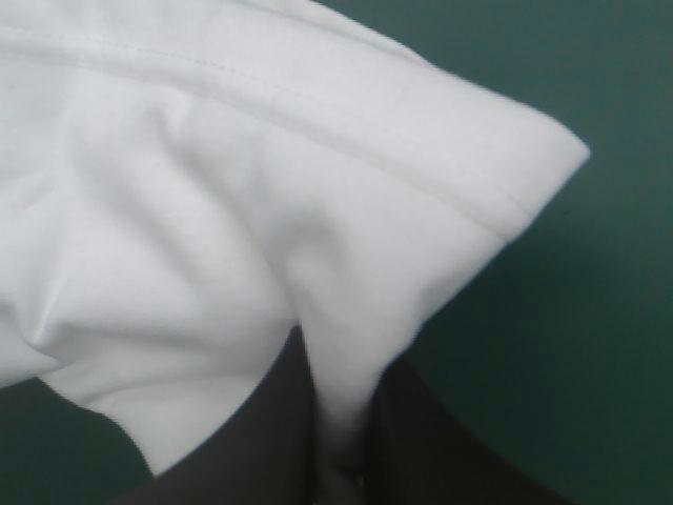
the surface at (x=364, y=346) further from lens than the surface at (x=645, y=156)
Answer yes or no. no
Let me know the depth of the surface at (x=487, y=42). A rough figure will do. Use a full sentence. The camera sees the surface at (x=487, y=42) at a depth of 14 cm.
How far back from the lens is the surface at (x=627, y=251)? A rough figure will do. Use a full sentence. Along the camera's viewing axis, the surface at (x=627, y=251) is 15 cm out.
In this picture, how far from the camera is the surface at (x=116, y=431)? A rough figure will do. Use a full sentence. Measured from the camera, the surface at (x=116, y=431) is 19 cm away.
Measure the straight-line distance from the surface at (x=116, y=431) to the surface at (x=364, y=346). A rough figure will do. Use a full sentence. The direct distance between the surface at (x=116, y=431) and the surface at (x=364, y=346) works out to 13 cm.
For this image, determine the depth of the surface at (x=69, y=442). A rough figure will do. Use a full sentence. The camera is separated from the surface at (x=69, y=442) by 20 cm.
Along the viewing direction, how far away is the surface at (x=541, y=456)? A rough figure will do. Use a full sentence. In camera coordinates, the surface at (x=541, y=456) has a depth of 17 cm.
